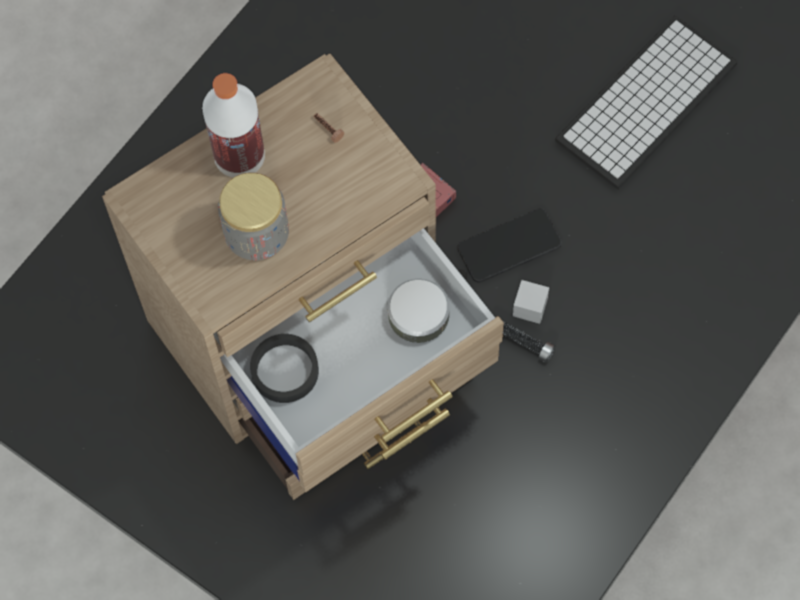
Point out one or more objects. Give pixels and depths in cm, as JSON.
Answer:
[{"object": "jar", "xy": [253, 216], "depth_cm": 244.7}, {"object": "can", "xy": [418, 310], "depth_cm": 264.4}]

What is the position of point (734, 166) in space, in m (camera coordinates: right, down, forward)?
(0.529, -0.211, 3.060)

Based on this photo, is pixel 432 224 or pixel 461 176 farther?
pixel 461 176

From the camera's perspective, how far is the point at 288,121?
8.565ft

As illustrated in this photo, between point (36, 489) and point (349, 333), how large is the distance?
129.4 centimetres

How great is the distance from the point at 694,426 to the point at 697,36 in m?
0.662

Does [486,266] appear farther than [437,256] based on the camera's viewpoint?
Yes

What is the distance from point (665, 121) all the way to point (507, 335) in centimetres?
44.6

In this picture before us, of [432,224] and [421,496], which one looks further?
[421,496]

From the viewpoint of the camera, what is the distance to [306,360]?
265.6cm

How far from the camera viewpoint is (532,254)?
299.8 centimetres

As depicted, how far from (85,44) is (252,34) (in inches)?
41.81

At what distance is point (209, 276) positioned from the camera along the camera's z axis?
8.282 ft

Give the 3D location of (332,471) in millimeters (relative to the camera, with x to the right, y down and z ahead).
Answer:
(-93, 237, 2674)

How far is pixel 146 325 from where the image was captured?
297.3 centimetres

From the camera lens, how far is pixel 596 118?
10.111 ft

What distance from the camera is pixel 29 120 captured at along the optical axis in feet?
13.335

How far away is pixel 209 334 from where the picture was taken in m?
2.501
